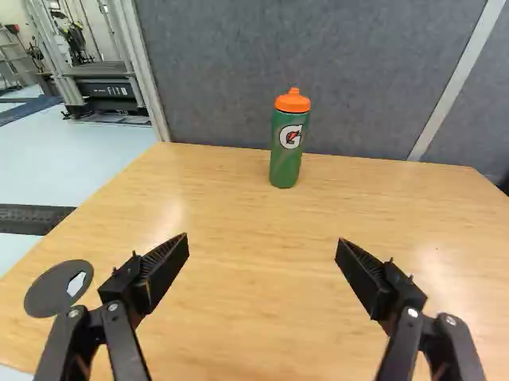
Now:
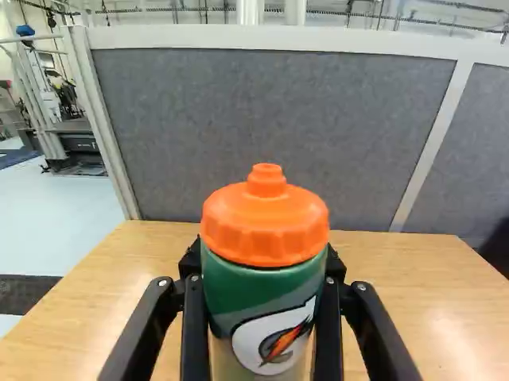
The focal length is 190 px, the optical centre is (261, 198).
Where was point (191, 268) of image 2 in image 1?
moved
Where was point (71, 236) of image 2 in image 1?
[100, 176]
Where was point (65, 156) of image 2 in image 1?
[83, 103]
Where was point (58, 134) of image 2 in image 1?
[74, 79]
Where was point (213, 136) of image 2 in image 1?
[241, 49]
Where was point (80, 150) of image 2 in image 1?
[97, 96]
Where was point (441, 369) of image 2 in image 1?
[437, 250]
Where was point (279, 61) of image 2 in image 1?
out of view
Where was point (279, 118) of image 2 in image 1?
[309, 27]
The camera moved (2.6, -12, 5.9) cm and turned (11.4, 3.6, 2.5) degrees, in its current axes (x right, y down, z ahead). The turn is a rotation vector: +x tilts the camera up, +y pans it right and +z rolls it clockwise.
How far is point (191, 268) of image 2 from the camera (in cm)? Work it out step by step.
Match in image 1: it moved, so can't triangulate
Depth ≈ 12.5 cm
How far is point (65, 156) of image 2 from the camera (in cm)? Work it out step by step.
Match in image 1: (83, 103)
Lens distortion: small
Corrected for the turn = (83, 103) rotated by (-11.4, -3.6, -2.5) degrees = (70, 150)
Disparity in y = 150 - 156 = -6 px, too small to triangulate
Depth ≈ 249.4 cm
